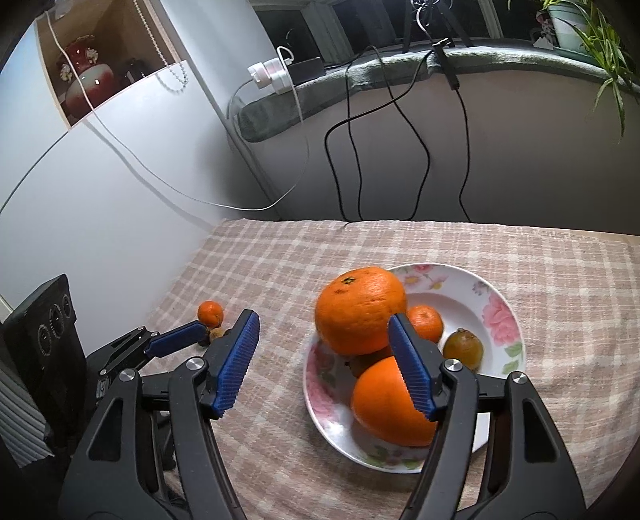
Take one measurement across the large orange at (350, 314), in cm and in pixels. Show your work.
Real size ~ 6.8 cm
Edges: (316, 326), (406, 296)
Apparent size = sqrt((406 - 316)**2 + (326 - 296)**2) = 95 px
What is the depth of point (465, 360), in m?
0.14
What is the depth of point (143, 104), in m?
0.33
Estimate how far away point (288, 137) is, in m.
0.47
